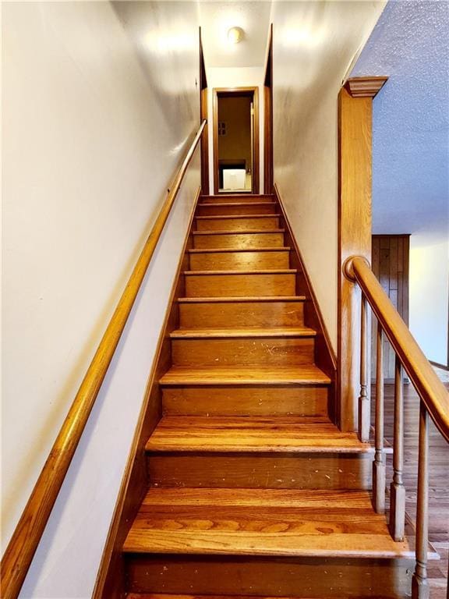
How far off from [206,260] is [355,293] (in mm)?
1263

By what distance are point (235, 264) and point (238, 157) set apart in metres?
5.16

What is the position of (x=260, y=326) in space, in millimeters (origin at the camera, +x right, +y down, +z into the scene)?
(226, 167, 1811)

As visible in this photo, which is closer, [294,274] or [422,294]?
[294,274]

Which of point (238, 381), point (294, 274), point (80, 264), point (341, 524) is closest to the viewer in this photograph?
point (80, 264)

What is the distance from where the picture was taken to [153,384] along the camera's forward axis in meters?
1.30

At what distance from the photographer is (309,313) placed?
171 centimetres

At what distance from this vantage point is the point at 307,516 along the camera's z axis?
1044 millimetres

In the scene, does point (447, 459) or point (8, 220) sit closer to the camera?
point (8, 220)

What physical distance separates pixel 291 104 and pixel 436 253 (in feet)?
14.7

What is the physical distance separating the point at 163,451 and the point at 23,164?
1.08 meters

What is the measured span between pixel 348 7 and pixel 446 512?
8.59 ft

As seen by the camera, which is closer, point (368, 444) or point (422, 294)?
point (368, 444)

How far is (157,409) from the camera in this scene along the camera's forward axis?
136 cm

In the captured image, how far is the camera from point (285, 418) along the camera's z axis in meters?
1.37

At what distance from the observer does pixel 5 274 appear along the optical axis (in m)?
0.54

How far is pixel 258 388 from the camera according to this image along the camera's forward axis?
139cm

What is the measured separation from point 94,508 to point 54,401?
15.5 inches

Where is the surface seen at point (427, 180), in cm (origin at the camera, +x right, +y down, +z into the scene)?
(140, -82, 201)

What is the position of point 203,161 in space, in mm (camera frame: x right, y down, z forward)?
(-288, -1851, 3914)

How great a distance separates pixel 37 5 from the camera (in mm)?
631

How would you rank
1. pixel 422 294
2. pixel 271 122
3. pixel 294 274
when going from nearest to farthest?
pixel 294 274 → pixel 271 122 → pixel 422 294

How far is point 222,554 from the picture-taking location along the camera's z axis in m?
0.96
